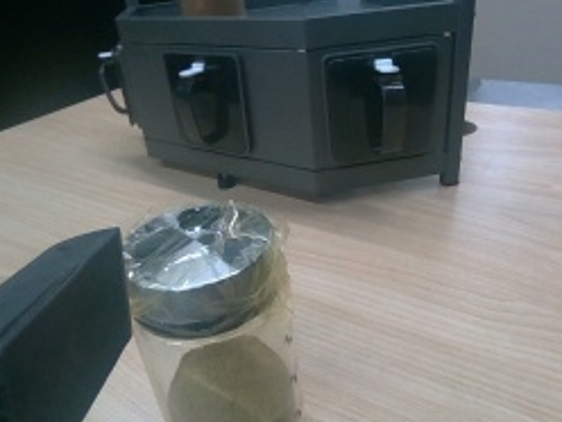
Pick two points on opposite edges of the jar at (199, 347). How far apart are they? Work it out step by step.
True size ≈ 5.0 cm
Opposite edges: (141, 354), (290, 337)
Apparent size = √((290 − 141)² + (354 − 337)²) = 150 px
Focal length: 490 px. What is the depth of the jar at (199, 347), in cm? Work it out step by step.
Depth = focal length × true size / apparent size = 490 × 5.0 / 150 = 16.3 cm
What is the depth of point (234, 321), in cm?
15.2
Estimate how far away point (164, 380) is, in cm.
16.4
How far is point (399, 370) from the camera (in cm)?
23.9
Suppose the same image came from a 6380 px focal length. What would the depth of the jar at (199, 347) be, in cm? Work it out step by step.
Depth = focal length × true size / apparent size = 6380 × 5.0 / 150 = 212.7 cm
